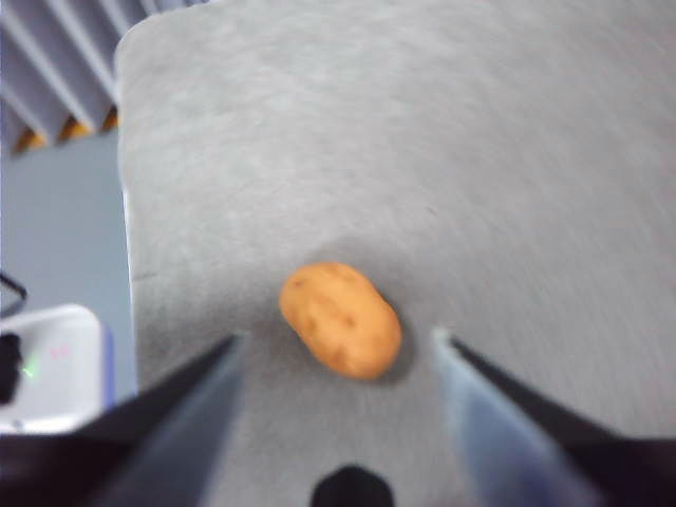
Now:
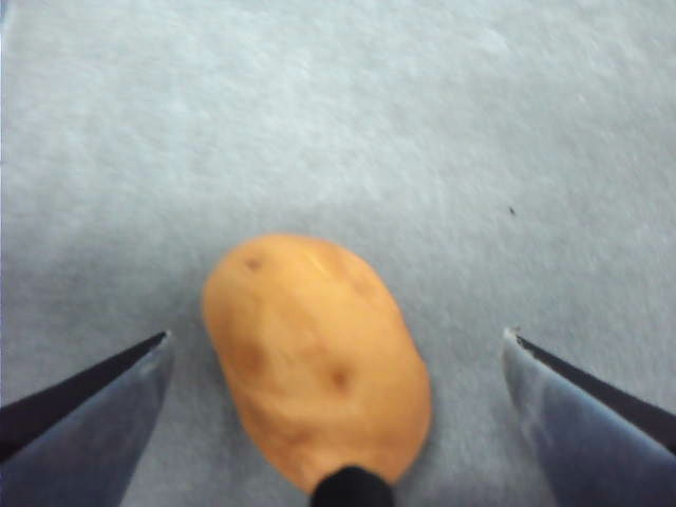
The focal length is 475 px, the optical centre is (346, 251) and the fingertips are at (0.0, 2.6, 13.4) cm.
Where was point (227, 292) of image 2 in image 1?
[289, 300]
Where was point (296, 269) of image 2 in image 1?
[316, 280]
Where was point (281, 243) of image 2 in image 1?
[307, 270]
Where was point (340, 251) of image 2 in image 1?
[335, 265]
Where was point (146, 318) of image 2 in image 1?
[254, 328]
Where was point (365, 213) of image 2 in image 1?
[349, 239]
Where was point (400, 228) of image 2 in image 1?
[370, 241]
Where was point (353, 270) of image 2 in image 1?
[343, 272]
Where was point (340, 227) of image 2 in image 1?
[337, 251]
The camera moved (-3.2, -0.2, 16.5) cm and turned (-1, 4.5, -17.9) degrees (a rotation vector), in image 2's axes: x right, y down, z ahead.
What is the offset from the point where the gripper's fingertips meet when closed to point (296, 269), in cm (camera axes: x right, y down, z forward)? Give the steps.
Match in image 1: (316, 280)
Lens distortion: small
Without the rotation = (316, 280) rotated by (1, -4.5, 17.9) degrees = (273, 256)
Shift in x = 273 − 296 = -23 px
Pixels from centre = 273 − 346 = -73 px
Depth = (focal length × move right − pixels from centre × move ahead) / shift = (475 × (-3.2) − (-73) × 16.5) / (-23) = (-1520 − (-1204.5)) / (-23) = -315.5 / (-23) = 13.7 cm
Right of the camera = (x − centre x) × depth / focal length = (296 − 346) × 13.7 / 475 = -1.4 cm
Down from the camera = (y − centre y) × depth / focal length = (269 − 251) × 13.7 / 475 = 0.5 cm
Offset = (right, down, depth) − fingertips = (-1.4, 0.5, 13.7) − (0.0, 2.6, 13.4) = (-1.4, -2.1, 0.3) cm
If I closed now, would that point be between the fingertips? maybe
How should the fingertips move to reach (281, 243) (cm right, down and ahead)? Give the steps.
Match in image 1: (307, 270)
Lens distortion: small
Without the rotation = (307, 270) rotated by (1, -4.5, 17.9) degrees = (267, 243)
Shift in x = 267 − 281 = -14 px
Pixels from centre = 267 − 346 = -79 px
Depth = (focal length × move right − pixels from centre × move ahead) / shift = (475 × (-3.2) − (-79) × 16.5) / (-14) = (-1520 − (-1303.5)) / (-14) = -216.5 / (-14) = 15.5 cm
Right of the camera = (x − centre x) × depth / focal length = (281 − 346) × 15.5 / 475 = -2.1 cm
Down from the camera = (y − centre y) × depth / focal length = (243 − 251) × 15.5 / 475 = -0.3 cm
Offset = (right, down, depth) − fingertips = (-2.1, -0.3, 15.5) − (0.0, 2.6, 13.4) = (-2.1, -2.9, 2.1) cm
If I closed now, would that point be between the fingertips? no
